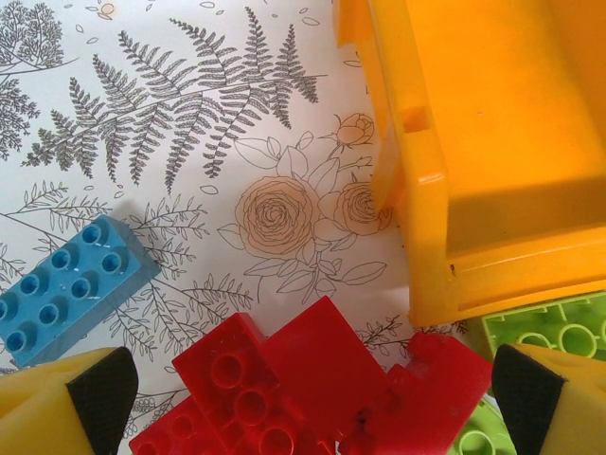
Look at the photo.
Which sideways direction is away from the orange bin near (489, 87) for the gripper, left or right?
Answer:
Left.
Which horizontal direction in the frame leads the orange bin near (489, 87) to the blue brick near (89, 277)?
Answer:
Left.
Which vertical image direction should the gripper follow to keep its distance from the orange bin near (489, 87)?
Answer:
Down.
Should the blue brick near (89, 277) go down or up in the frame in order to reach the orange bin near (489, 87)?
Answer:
Up.
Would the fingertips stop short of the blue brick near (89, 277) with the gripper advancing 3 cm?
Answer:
Yes.
